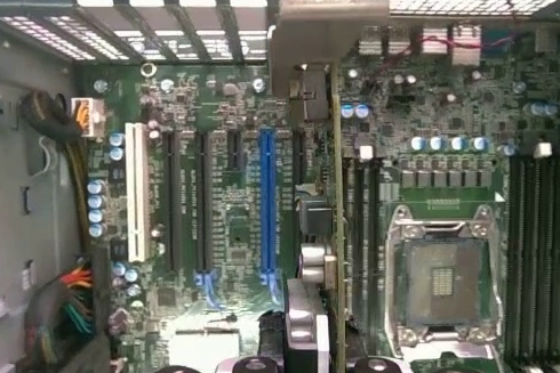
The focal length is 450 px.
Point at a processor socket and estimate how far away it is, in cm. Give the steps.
Position in the image: (439, 286)
Opposite edges: (442, 220), (442, 350)
Apparent span = 350 - 220 = 130 px
Actual span: about 8.5 cm
Distance = focal length * actual span / apparent span = 450 * 8.5 / 130 = 29.4 cm
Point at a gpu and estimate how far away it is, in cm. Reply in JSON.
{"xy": [306, 333], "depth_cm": 12.1}
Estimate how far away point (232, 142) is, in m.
0.282
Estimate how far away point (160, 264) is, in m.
0.291
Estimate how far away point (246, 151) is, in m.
0.290
